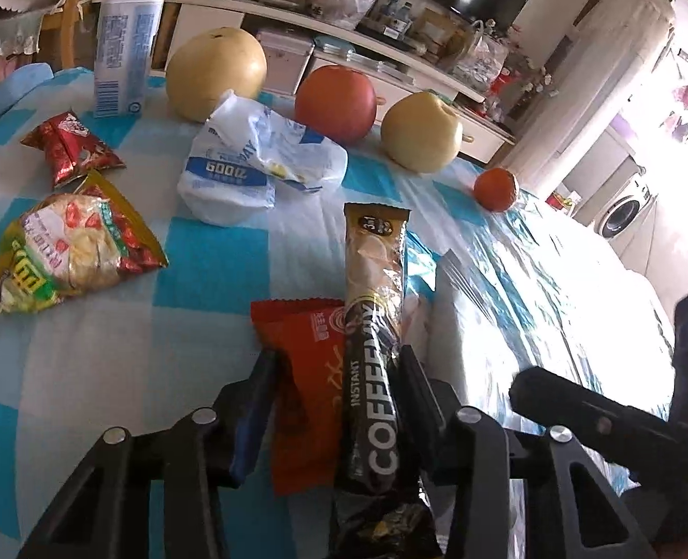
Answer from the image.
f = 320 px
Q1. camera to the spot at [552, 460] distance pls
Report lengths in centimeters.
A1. 5.5 centimeters.

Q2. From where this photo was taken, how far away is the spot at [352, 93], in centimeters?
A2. 22.7 centimeters.

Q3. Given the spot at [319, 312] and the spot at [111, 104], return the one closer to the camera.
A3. The spot at [319, 312].

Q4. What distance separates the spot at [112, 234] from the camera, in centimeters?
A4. 10.9 centimeters.

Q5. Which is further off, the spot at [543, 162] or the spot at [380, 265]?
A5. The spot at [543, 162].

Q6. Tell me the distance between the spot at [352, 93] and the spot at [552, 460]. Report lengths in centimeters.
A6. 26.3 centimeters.

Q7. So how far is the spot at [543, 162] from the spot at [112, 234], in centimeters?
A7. 188.2 centimeters.

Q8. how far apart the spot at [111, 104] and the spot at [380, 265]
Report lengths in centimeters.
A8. 23.3 centimeters.

